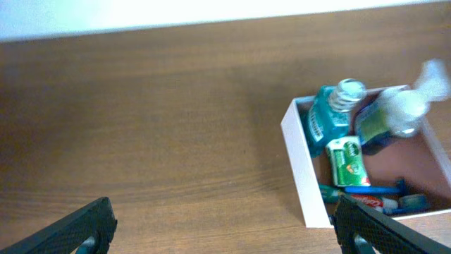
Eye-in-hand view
Relative to my fingers, the blue bottle seen at [326, 119] is on my right.
Along the gripper's pointing direction, the blue bottle seen at [326, 119] lies ahead of the fingertips by 8.4 in.
